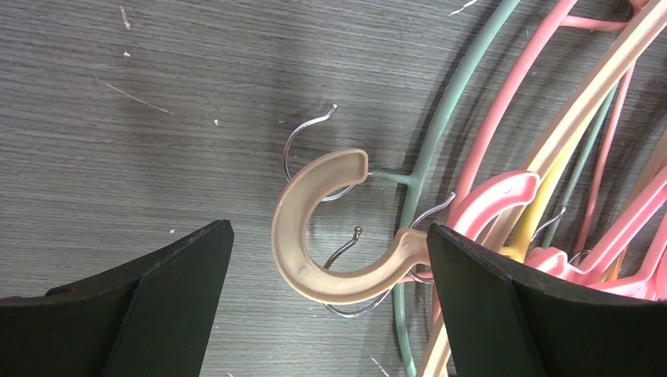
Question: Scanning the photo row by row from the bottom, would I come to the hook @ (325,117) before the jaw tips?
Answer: no

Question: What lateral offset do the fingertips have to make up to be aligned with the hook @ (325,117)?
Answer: left by 0.2 cm

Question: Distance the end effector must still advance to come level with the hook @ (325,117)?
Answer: 6.8 cm

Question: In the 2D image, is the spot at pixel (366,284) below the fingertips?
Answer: yes

